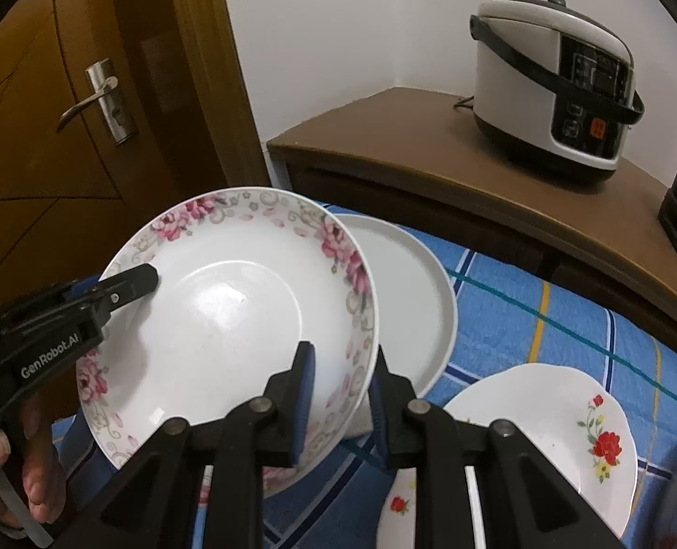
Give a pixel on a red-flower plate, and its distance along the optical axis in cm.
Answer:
(544, 427), 12.5 cm

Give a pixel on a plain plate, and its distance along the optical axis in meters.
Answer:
(410,296), 0.215 meters

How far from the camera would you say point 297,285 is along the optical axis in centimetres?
15.5

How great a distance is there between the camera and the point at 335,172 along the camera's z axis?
32.2cm

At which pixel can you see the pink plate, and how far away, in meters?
(234, 315), 0.152 meters

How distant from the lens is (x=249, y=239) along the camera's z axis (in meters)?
0.17

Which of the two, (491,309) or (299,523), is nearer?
(299,523)

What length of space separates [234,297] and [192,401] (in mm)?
65

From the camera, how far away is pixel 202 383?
0.13 metres

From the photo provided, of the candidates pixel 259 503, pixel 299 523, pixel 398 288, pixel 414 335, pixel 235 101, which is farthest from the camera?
pixel 235 101

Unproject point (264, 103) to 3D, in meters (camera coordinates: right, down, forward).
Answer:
(-0.097, -0.227, 0.318)

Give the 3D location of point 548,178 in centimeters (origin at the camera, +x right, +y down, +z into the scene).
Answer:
(23.5, -10.9, 24.1)

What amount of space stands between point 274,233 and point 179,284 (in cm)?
7.1

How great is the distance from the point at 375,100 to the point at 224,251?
17.81 inches

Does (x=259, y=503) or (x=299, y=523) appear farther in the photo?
(x=299, y=523)

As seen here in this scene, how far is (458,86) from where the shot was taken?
47.1cm

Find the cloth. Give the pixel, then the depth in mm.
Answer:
(554,334), 173 mm

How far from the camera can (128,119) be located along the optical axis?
317 mm

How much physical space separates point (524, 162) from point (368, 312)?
0.29 metres

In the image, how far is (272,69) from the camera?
29.7cm

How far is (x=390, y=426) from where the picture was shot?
0.238 feet
